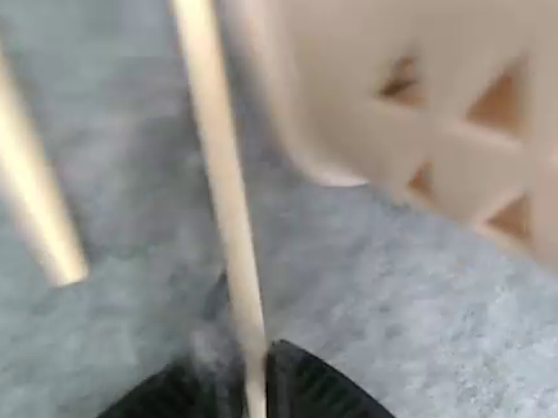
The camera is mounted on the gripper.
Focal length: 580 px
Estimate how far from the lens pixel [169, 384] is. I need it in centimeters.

11.2 centimeters or so.

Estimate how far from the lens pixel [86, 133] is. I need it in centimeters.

9.8 centimeters or so.

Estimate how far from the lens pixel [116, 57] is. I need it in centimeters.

9.8 centimeters or so.

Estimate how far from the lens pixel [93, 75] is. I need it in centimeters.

9.6 centimeters or so.

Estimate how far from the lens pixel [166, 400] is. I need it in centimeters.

10.3 centimeters or so.

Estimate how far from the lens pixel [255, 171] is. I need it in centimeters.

11.9 centimeters or so.

